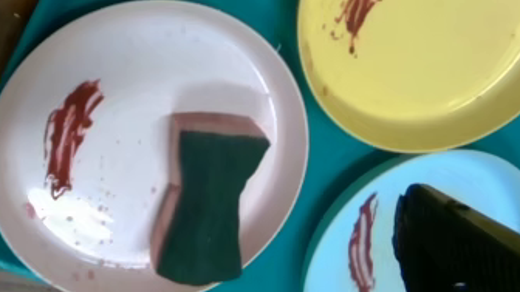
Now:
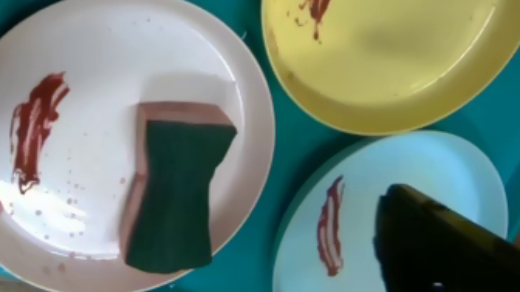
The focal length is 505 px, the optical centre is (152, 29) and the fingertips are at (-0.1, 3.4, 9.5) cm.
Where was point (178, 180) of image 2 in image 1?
[210, 192]
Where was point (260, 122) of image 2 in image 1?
[293, 135]
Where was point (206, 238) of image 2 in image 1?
[236, 251]
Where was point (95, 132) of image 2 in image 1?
[128, 140]
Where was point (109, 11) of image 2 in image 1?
[144, 21]
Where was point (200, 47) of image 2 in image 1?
[234, 58]
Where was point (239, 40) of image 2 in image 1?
[273, 53]
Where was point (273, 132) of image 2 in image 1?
[306, 145]
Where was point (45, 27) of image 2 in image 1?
[82, 35]
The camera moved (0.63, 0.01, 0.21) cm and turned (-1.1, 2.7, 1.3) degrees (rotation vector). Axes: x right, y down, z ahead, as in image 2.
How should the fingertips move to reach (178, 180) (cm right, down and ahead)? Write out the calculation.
In image 1: (210, 192)
Lens distortion: small
Corrected for the turn = (210, 192) rotated by (1.1, -2.7, -1.3) degrees = (189, 180)
Shift in x = 189 - 178 = 11 px
Pixels from centre = 189 - 152 = 37 px
Depth = (focal length * move right - pixels from centre * move ahead) / shift = (505 * 0.63 - 37 * 0.21) / 11 = (318.15 - 7.77) / 11 = 310.38 / 11 = 28.2 cm
Right of the camera = (x - centre x) * depth / focal length = (178 - 152) * 28.2 / 505 = 1.5 cm
Down from the camera = (y - centre y) * depth / focal length = (180 - 29) * 28.2 / 505 = 8.4 cm
From the fingertips = (right, down, depth) - fingertips = (1.5, 8.4, 28.2) - (-0.1, 3.4, 9.5) = (1.6, 5.0, 18.7) cm
Between the fingers? no
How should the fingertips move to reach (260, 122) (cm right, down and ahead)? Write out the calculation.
In image 1: (293, 135)
Lens distortion: small
Corrected for the turn = (293, 135) rotated by (1.1, -2.7, -1.3) degrees = (269, 121)
Shift in x = 269 - 260 = 9 px, too small to triangulate
Depth by eye: about 30.7 cm
Right of the camera = (x - centre x) * depth / focal length = (260 - 152) * 30.7 / 505 = 6.6 cm
Down from the camera = (y - centre y) * depth / focal length = (122 - 29) * 30.7 / 505 = 5.7 cm
From the fingertips = (right, down, depth) - fingertips = (6.6, 5.7, 30.7) - (-0.1, 3.4, 9.5) = (6.7, 2.3, 21.2) cm
Between the fingers? no
